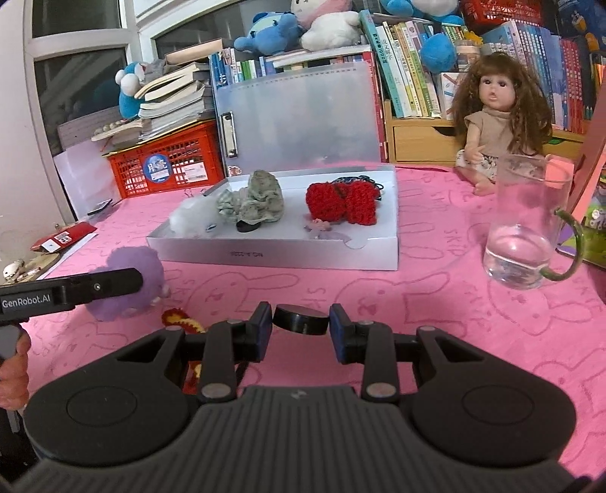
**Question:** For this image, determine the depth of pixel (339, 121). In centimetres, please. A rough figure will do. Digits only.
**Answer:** 52

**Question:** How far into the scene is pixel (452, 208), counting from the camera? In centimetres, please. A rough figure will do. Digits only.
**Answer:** 34

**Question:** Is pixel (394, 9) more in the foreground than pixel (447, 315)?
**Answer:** no

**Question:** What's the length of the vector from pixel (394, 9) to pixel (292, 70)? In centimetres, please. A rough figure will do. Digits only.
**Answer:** 26

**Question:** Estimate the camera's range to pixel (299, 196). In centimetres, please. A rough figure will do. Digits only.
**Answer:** 44

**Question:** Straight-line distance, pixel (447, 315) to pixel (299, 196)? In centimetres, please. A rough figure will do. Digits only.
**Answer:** 30

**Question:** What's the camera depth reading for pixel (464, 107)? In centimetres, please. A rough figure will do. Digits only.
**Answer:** 39

